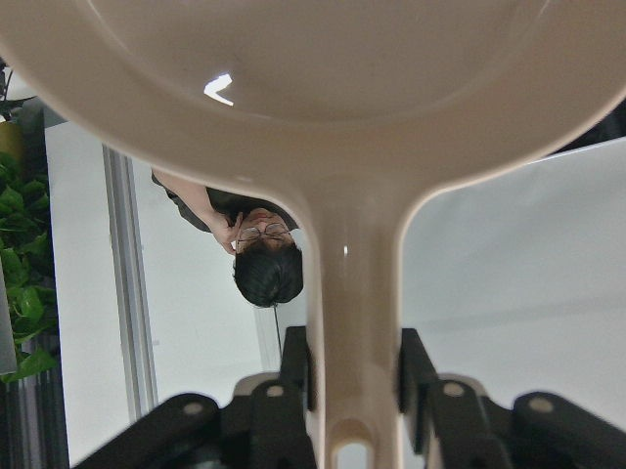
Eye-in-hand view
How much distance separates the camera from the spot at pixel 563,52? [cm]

16.6

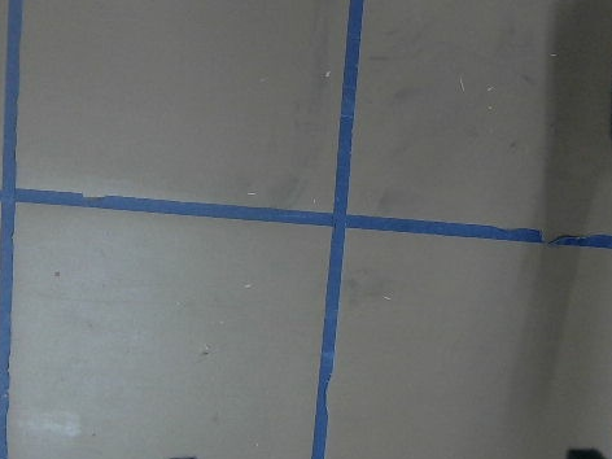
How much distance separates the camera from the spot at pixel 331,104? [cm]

44.0

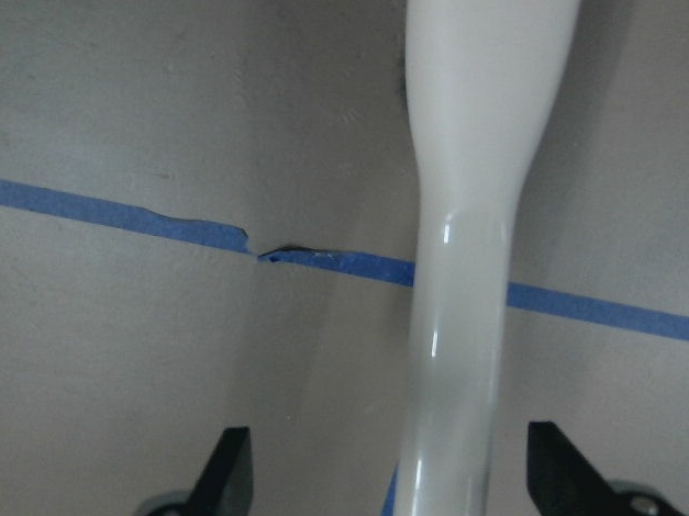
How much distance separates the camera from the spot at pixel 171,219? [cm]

18.7

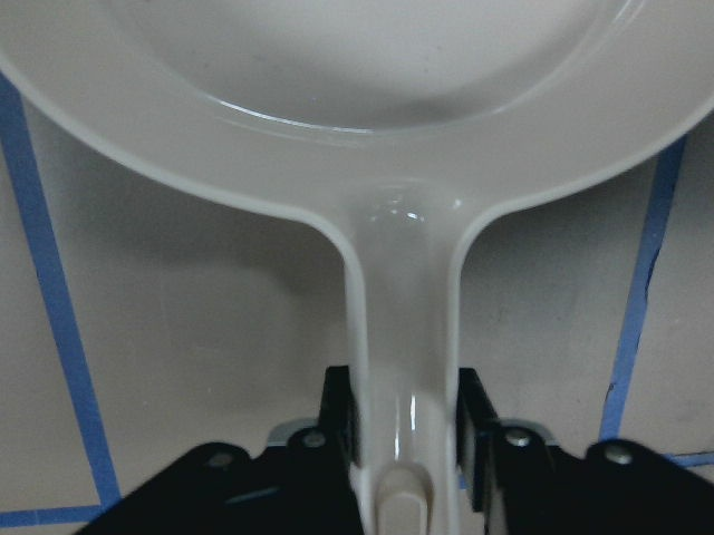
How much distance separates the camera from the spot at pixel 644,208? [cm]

21.1

